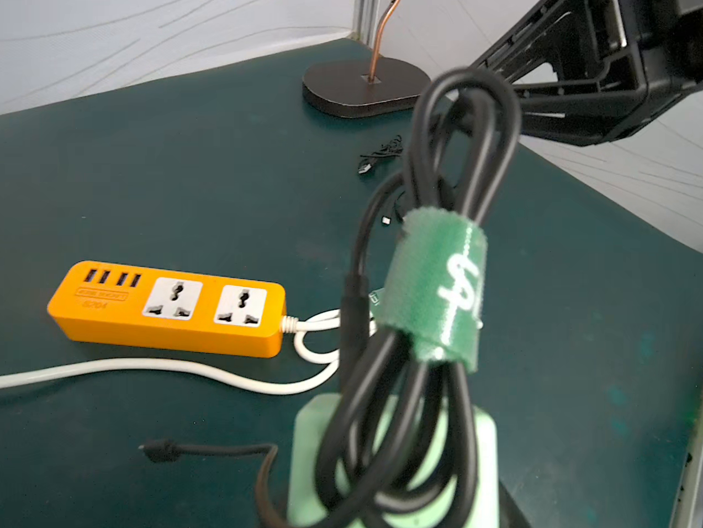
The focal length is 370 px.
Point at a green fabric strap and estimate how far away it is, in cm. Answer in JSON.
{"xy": [435, 279], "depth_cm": 6.9}
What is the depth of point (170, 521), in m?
0.226
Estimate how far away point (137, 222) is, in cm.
34.8
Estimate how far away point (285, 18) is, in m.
0.601
